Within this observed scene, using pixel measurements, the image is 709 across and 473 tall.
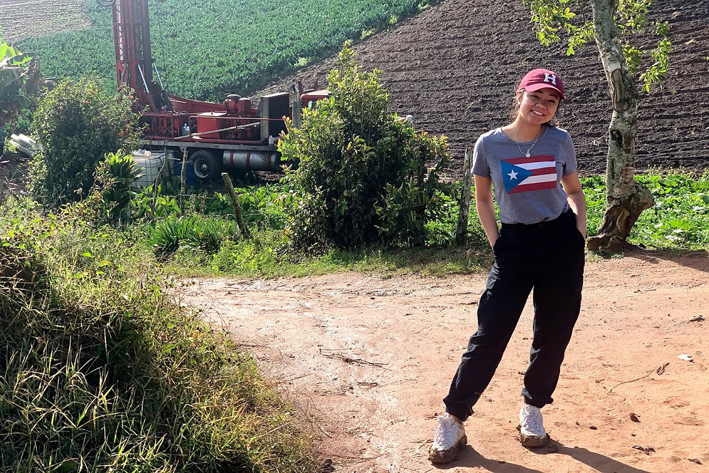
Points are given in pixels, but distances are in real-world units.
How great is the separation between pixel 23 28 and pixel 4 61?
30.8m

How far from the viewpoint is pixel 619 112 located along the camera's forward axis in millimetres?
8727

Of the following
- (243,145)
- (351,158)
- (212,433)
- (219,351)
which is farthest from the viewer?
(243,145)

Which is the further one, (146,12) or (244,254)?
(146,12)

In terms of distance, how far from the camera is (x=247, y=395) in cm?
435

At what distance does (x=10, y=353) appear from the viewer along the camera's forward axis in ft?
11.8

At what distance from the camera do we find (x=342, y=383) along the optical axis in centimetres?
509

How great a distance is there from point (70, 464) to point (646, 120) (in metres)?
17.4

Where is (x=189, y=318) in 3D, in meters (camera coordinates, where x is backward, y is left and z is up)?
(-4.49, 1.03, -0.51)

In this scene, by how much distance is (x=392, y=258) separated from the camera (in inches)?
380

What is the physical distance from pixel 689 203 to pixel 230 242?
717 cm

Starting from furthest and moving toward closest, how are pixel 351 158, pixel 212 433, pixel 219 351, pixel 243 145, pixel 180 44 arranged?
pixel 180 44 > pixel 243 145 > pixel 351 158 > pixel 219 351 > pixel 212 433

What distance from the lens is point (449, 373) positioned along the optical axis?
519cm

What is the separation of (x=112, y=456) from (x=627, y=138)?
23.8ft

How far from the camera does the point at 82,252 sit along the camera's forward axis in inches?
176

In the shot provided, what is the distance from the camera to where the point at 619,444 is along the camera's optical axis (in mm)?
3896

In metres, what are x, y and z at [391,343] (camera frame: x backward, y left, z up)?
(-6.02, -0.30, -0.89)

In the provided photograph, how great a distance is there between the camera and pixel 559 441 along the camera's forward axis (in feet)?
13.1

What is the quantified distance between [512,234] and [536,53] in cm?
2064

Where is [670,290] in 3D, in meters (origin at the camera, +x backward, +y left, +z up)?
(-7.20, -3.14, -0.54)

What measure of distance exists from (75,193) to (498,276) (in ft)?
38.1

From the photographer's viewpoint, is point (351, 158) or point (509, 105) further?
point (509, 105)
